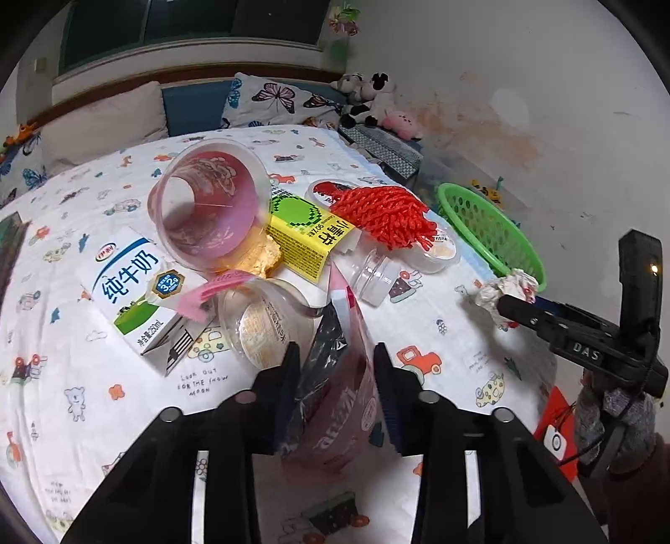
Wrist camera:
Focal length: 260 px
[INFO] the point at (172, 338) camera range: 13 centimetres
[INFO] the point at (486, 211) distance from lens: 49 centimetres
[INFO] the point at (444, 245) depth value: 25 centimetres
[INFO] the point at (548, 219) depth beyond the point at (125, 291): 61 centimetres
